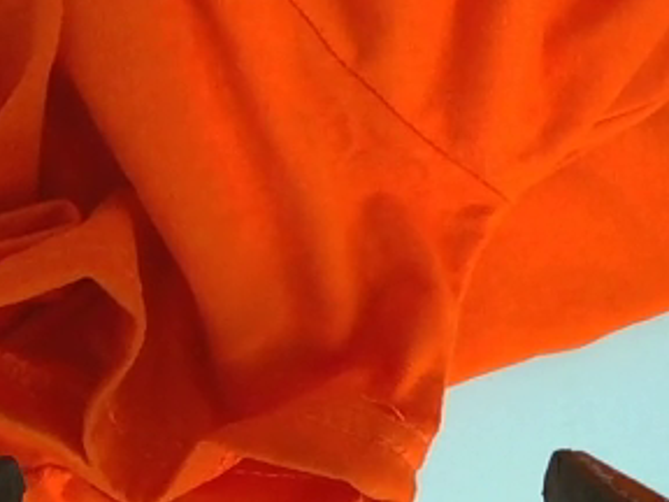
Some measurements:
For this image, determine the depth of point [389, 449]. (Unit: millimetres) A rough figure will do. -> 173 millimeters or so.
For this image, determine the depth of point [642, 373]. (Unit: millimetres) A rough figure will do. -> 266 millimeters or so.
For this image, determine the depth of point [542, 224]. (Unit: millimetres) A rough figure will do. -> 237 millimeters or so.
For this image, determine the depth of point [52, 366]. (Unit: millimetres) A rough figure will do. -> 166 millimeters or so.
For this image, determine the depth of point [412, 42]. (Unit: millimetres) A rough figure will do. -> 184 millimeters or so.
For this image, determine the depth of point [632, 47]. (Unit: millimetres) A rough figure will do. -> 202 millimeters or so.
